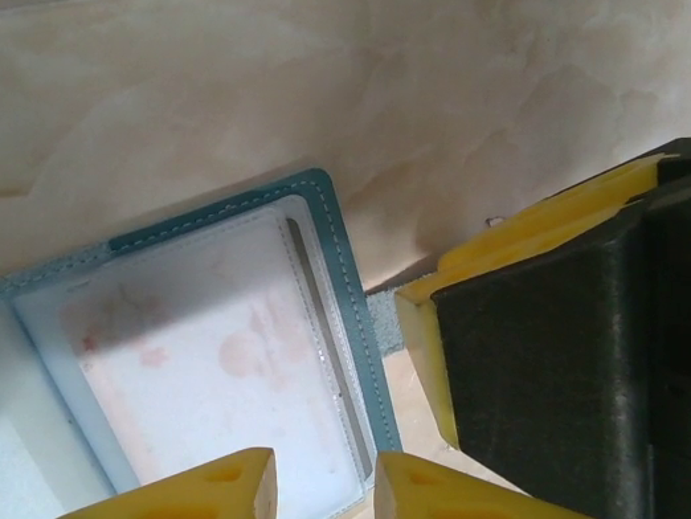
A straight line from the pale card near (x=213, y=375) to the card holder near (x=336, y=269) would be 43 mm long.
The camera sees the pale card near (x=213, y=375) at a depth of 129 mm.
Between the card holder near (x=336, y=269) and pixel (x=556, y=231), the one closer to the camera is pixel (x=556, y=231).
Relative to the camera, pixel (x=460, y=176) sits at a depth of 163 mm.
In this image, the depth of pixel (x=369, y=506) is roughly 174 mm.
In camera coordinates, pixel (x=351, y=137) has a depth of 144 mm.
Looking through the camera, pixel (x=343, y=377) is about 149 mm away.
